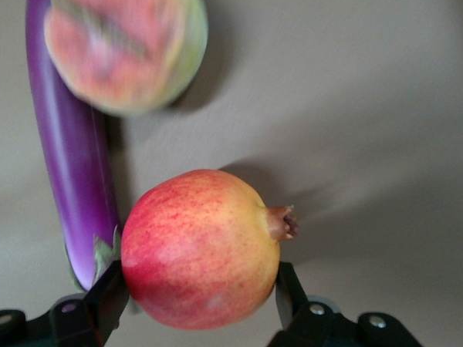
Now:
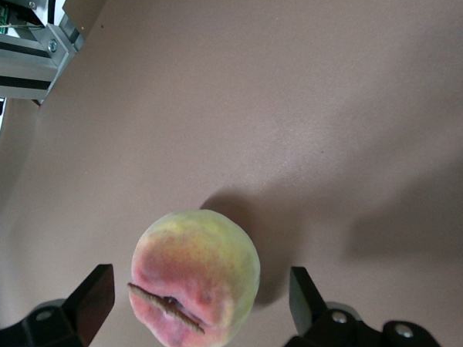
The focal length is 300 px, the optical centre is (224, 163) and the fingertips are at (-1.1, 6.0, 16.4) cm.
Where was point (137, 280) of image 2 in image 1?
out of view
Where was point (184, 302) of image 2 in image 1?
[127, 16]
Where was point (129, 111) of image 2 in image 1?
out of view
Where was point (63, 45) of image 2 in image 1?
out of view
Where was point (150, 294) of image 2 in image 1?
[82, 5]
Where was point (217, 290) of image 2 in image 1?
[172, 6]
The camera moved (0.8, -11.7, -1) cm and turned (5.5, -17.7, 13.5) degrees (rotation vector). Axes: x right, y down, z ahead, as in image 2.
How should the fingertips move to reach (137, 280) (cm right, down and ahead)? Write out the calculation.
Match in image 1: out of view, so can't triangulate
Depth by eye: about 16.4 cm
Right of the camera = (x - centre x) * depth / focal length = (137 - 224) * 16.4 / 300 = -4.8 cm
Down from the camera = (y - centre y) * depth / focal length = (280 - 163) * 16.4 / 300 = 6.4 cm
From the fingertips = (right, down, depth) - fingertips = (-4.8, 6.4, 16.4) - (-1.1, 6.0, 16.4) = (-3.7, 0.4, 0.0) cm
Between the fingers? maybe
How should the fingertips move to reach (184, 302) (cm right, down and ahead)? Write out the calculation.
Match in image 1: (127, 16)
Lens distortion: small
Without the rotation = (127, 16) rotated by (-5.5, 17.7, -13.5) degrees = (199, 71)
Disparity in y = 71 - 302 = -231 px
Pixels from centre = 71 - 163 = -92 px
Depth = (focal length * move down - pixels from centre * move ahead) / disparity = (300 * (-11.7) - (-92) * (-1)) / (-231) = (-3510 - 92) / (-231) = -3602 / (-231) = 15.6 cm
Right of the camera = (x - centre x) * depth / focal length = (184 - 224) * 15.6 / 300 = -2.1 cm
Down from the camera = (y - centre y) * depth / focal length = (302 - 163) * 15.6 / 300 = 7.2 cm
From the fingertips = (right, down, depth) - fingertips = (-2.1, 7.2, 15.6) - (-1.1, 6.0, 16.4) = (-1.0, 1.2, -0.8) cm
Between the fingers? maybe
